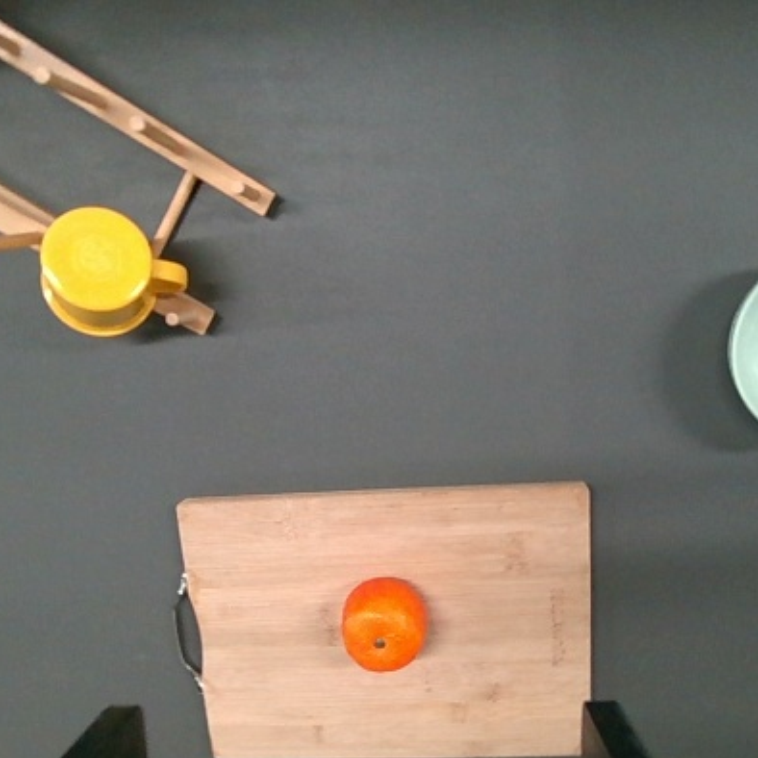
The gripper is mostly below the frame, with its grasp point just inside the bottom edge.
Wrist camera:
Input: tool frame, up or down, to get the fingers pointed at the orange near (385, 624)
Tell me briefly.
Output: The gripper should go down.
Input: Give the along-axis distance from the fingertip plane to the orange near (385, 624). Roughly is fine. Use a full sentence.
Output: The along-axis distance from the fingertips to the orange near (385, 624) works out to 15 in.
